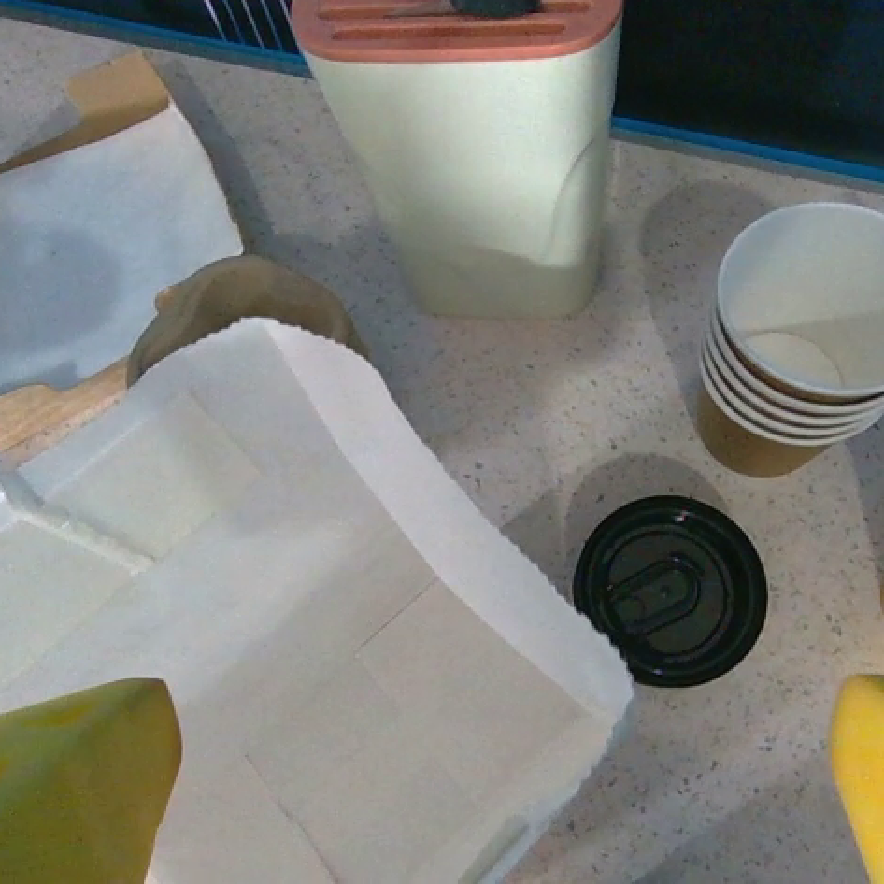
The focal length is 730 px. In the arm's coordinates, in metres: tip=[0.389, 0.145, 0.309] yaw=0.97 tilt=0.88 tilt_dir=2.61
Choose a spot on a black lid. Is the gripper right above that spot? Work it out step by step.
Black lid: pixel (668, 574)
Where the gripper would land: (554, 751)
Gap right in the picture ≈ 0.060 m
Gap up in the picture ≈ 0.080 m
Picture right, in the arm's axes = (cos(yaw), sin(yaw)) = (cos(0.97), sin(0.97)) = (0.565, 0.825)
Picture up, in the arm's axes = (-sin(yaw), cos(yaw)) = (-0.825, 0.565)
Move = gap right × picture right + gap up × picture up = 0.060 × (0.565, 0.825) + 0.080 × (-0.825, 0.565) = (-0.032, 0.095) m
New position = tip + move = (0.389, 0.145) + (-0.032, 0.095) = (0.357, 0.240) m
Length of the move = √((-0.032)² + 0.095²) = 0.100 m
Lined up (within 0.02 m)? 0.100 ≥ 0.02, so no
